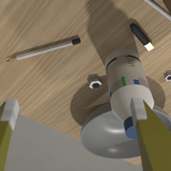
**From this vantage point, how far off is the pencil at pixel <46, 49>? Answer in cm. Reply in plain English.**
Looking through the camera, the pencil at pixel <46, 49> is about 32 cm away.

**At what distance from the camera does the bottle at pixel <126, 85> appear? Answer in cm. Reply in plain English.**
In this image, the depth of the bottle at pixel <126, 85> is roughly 28 cm.

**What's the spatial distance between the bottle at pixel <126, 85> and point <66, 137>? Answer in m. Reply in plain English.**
As the crow flies, the bottle at pixel <126, 85> to point <66, 137> is 1.57 m.

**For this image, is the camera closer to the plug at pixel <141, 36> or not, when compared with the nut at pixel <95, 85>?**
Yep.

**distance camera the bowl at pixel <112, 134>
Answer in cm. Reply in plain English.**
In camera coordinates, the bowl at pixel <112, 134> has a depth of 47 cm.

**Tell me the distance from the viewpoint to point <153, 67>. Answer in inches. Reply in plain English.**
The distance from the camera to point <153, 67> is 14 in.

